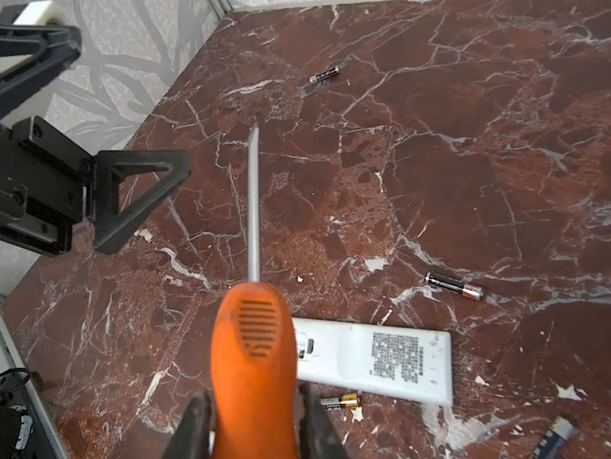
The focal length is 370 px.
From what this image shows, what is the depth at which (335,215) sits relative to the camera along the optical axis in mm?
416

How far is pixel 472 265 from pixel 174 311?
1.049ft

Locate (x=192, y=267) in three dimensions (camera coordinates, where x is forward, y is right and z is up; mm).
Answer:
(458, -147, -45)

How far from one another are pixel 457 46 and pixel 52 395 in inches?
25.61

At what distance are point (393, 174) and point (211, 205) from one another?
240mm

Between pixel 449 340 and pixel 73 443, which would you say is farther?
pixel 73 443

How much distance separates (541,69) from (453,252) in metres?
0.21

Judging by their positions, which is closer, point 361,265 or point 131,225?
point 131,225

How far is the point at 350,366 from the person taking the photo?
31.9 cm

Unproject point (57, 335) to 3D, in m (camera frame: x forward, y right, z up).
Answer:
(0.492, -0.357, -0.142)

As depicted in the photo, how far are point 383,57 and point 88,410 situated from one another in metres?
0.56

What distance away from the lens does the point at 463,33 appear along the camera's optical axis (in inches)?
18.57

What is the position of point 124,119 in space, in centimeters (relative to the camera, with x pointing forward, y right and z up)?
(71.3, -38.3, 21.6)

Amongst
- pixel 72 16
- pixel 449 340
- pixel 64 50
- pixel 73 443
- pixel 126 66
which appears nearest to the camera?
pixel 64 50

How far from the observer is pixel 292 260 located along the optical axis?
408mm

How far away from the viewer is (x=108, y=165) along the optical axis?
0.23 meters

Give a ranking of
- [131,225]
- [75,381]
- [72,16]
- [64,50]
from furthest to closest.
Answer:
1. [72,16]
2. [75,381]
3. [131,225]
4. [64,50]

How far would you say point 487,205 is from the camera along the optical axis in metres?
0.36

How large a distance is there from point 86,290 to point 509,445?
1.706 ft

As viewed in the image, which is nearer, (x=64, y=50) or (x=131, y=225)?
(x=64, y=50)

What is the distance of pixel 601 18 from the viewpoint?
1.347 ft

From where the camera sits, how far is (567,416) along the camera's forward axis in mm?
279

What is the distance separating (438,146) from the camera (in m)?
0.41
